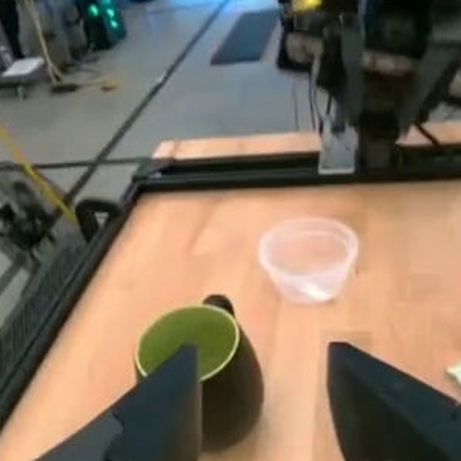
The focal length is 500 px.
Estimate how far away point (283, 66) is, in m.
0.444
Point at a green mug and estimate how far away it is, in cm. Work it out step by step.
Pixel: (202, 326)
Edge pixels: (171, 312), (233, 443)
Span in pixels = √((233 − 171)² + (443 − 312)²) = 145 px
Actual span ≈ 11.7 cm
Distance = focal length × actual span ÷ span in pixels = 500 × 11.7 ÷ 145 = 40.3 cm
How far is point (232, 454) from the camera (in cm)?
42.3
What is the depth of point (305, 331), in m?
0.515
